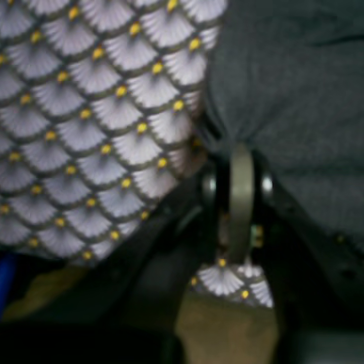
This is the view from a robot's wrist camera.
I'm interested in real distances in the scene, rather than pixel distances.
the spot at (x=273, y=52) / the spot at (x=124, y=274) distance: 15.6 centimeters
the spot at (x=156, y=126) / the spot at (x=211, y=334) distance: 106.8 centimeters
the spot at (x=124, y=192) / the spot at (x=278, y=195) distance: 13.2 centimeters
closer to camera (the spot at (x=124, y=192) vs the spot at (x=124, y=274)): the spot at (x=124, y=274)
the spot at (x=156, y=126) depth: 18.9 centimeters
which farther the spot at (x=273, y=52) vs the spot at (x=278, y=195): the spot at (x=273, y=52)
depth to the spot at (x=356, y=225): 16.3 centimeters
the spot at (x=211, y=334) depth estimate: 104.7 centimeters
